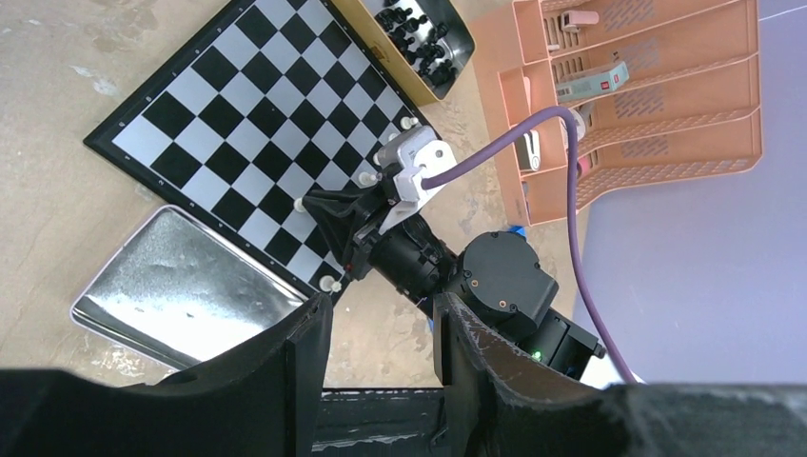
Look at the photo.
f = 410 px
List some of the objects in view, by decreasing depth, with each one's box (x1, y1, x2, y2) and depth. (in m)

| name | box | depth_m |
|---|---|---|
| orange plastic organizer | [471, 0, 761, 226] | 0.696 |
| black chess piece | [426, 23, 449, 44] | 0.556 |
| black chess piece | [416, 44, 445, 60] | 0.555 |
| black and white chessboard | [86, 0, 423, 295] | 0.419 |
| silver metal tray | [71, 206, 305, 369] | 0.387 |

